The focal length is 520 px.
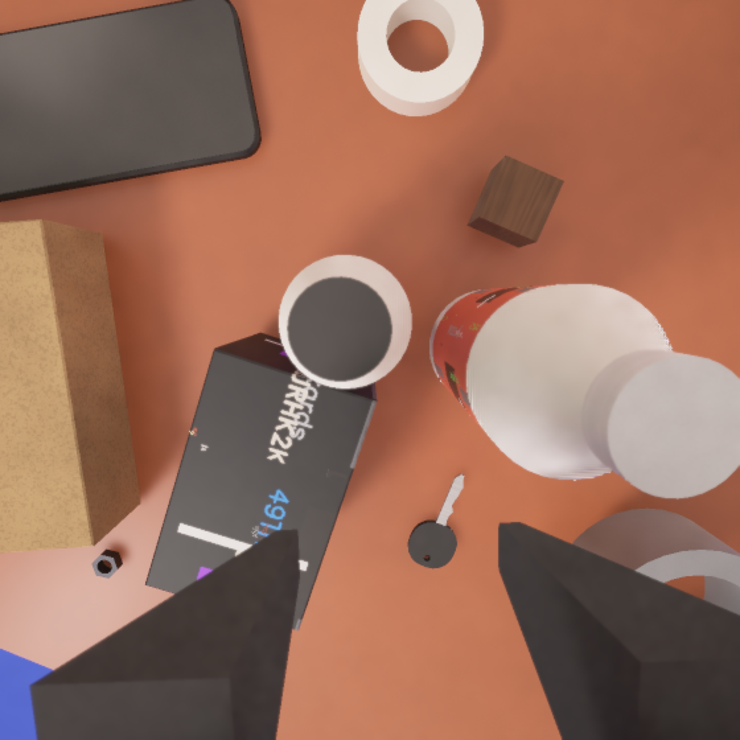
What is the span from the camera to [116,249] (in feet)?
0.883

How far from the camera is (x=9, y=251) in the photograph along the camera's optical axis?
21.9 cm

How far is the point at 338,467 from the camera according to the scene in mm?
197

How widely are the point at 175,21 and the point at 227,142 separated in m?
0.059

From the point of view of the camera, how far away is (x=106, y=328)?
0.265 meters

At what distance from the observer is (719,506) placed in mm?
292

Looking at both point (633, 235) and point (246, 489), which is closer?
point (246, 489)

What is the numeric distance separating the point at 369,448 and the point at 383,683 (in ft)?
0.474

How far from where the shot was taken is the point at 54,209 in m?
0.266

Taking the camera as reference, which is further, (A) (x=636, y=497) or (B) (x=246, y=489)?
(A) (x=636, y=497)

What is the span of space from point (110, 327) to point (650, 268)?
286 mm

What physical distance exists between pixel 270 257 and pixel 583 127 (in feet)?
0.569

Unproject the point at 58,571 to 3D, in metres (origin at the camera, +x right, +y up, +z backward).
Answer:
(-0.178, -0.115, -0.294)

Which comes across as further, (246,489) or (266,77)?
(266,77)

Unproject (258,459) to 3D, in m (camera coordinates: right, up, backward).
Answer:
(-0.042, -0.034, -0.196)

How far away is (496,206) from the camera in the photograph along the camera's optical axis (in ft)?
0.783

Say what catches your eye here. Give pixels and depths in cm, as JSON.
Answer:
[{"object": "box", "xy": [260, 465], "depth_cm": 19.6}, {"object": "nut", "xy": [102, 567], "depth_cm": 29.1}, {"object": "cube", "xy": [516, 202], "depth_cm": 23.9}, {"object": "bottle", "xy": [553, 373], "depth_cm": 13.2}, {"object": "phone", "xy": [123, 97], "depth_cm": 25.1}, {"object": "key", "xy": [436, 534], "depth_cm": 28.9}]

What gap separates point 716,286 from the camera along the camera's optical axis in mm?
274
